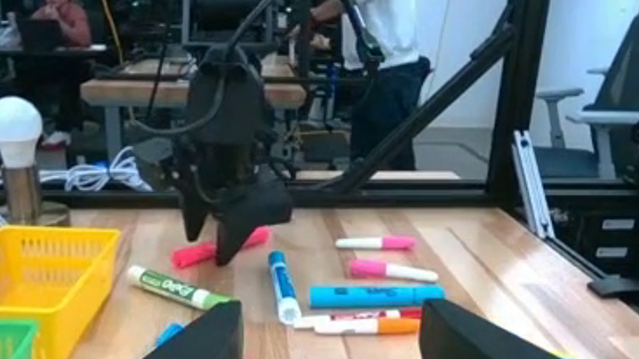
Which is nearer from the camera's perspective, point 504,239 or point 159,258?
point 159,258

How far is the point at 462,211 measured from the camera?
0.772 metres

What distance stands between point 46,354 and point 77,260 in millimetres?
138

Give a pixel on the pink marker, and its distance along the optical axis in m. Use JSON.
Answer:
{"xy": [195, 255], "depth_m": 0.573}

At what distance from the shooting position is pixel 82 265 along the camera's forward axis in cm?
50.0

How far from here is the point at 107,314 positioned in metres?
0.465

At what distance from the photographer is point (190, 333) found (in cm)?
8.5

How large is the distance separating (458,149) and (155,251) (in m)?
4.245

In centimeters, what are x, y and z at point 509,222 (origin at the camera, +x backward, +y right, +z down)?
(-74.2, 24.4, 5.7)

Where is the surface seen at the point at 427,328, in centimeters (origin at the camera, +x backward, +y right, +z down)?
(-10.3, 2.0, 2.8)

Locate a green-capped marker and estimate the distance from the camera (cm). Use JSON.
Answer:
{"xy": [174, 288], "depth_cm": 48.9}

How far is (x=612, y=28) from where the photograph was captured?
3586 mm

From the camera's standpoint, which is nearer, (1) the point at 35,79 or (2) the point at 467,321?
(2) the point at 467,321

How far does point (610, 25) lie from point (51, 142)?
3601 mm

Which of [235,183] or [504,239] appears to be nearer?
[235,183]

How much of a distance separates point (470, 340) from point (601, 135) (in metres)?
2.138

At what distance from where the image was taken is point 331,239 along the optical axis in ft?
2.144

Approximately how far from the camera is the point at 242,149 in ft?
1.625

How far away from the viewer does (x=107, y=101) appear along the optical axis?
1.964 m
